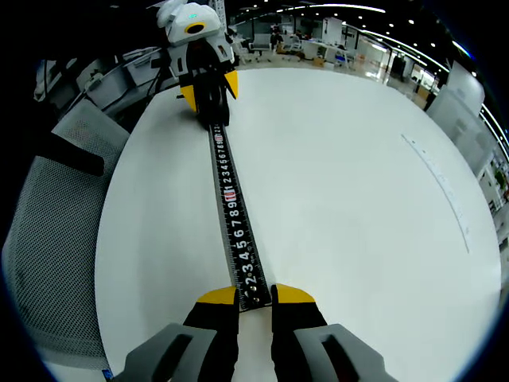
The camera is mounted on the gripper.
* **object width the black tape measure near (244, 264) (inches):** 1.0
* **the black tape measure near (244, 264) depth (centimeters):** 12.7
